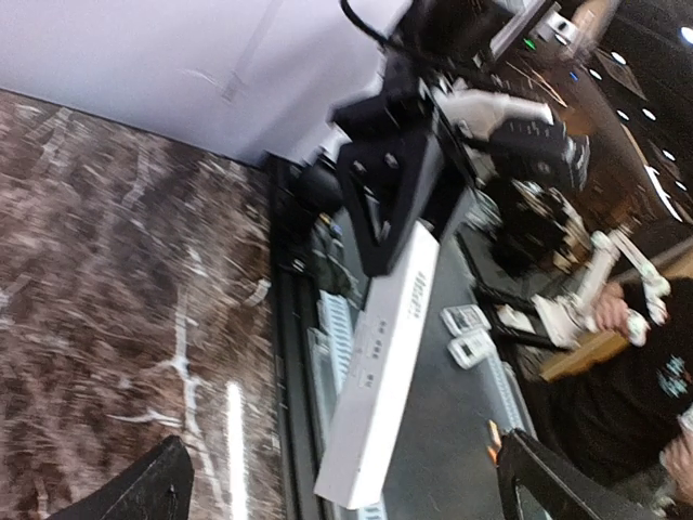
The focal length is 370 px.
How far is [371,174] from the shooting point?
0.21m

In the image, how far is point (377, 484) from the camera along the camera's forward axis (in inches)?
6.38

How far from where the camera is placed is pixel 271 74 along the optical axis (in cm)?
62.0

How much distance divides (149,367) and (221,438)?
0.344 ft

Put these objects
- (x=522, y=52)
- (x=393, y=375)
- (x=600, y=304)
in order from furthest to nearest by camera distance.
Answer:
(x=600, y=304) > (x=522, y=52) > (x=393, y=375)

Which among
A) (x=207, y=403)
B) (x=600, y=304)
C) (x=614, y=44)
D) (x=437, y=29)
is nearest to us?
(x=437, y=29)

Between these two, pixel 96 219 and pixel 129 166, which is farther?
pixel 129 166

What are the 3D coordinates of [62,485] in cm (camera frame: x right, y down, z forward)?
(-24.0, 19.6, 22.0)

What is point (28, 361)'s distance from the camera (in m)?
0.27

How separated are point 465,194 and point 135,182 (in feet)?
1.57

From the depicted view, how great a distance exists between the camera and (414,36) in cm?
21.6

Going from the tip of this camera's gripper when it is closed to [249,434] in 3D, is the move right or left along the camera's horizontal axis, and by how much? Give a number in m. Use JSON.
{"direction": "left", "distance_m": 0.096}

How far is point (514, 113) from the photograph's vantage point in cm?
17.3

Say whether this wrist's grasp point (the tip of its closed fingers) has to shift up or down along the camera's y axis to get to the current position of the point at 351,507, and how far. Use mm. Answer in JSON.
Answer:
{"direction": "down", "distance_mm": 63}

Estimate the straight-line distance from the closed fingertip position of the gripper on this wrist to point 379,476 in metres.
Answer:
0.09

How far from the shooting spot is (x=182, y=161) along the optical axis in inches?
23.03

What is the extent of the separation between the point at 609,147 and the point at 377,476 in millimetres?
5027

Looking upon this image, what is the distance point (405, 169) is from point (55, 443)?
36.4cm

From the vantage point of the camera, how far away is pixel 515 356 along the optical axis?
752 mm

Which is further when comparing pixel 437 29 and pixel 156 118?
pixel 156 118

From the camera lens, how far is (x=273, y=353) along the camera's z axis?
447 mm

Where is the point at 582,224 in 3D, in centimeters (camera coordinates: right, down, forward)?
(301.6, -45.4, 390.0)

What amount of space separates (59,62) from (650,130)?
17.010 feet

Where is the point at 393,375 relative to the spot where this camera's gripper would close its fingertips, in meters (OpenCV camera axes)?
(0.024, 0.001, 0.080)

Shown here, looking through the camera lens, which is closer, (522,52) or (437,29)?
(437,29)

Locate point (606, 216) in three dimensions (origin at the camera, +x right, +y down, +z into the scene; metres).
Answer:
(3.261, -0.550, 3.670)

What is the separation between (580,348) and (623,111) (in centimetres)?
433.2
